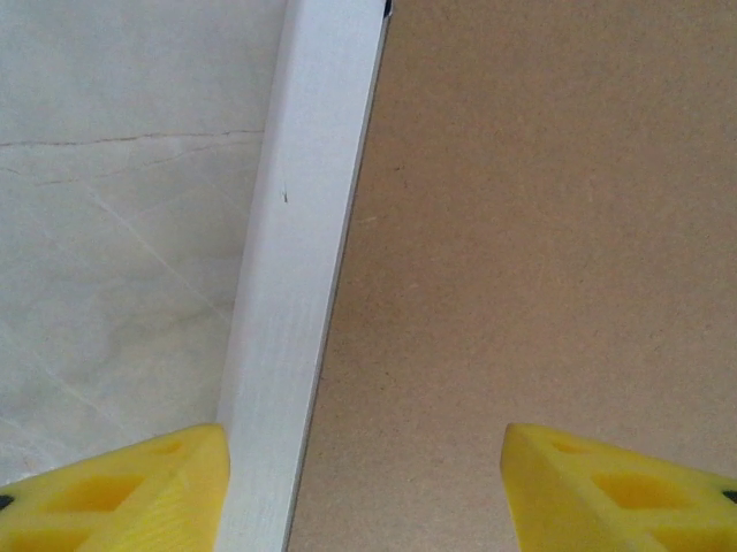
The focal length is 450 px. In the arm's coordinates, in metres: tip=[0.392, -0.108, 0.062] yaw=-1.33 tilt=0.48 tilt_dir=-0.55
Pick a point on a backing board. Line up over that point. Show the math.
Backing board: pixel (540, 229)
Where the gripper would land: (315, 383)
Error right in the image ≈ 0.071 m
Error up in the image ≈ 0.043 m
Image right, in the arm's axes = (cos(yaw), sin(yaw)) = (cos(-1.33), sin(-1.33)) = (0.238, -0.971)
Image up, in the arm's axes = (-sin(yaw), cos(yaw)) = (0.971, 0.238)
Move = error right * image right + error up * image up = 0.071 * (0.238, -0.971) + 0.043 * (0.971, 0.238) = (0.059, -0.059) m
New position = tip + move = (0.392, -0.108) + (0.059, -0.059) = (0.451, -0.167) m
Distance to move = sqrt(0.059^2 + (-0.059)^2) = 0.083 m
Lined up to begin with (within 0.02 m)? 0.083 >= 0.02, so no
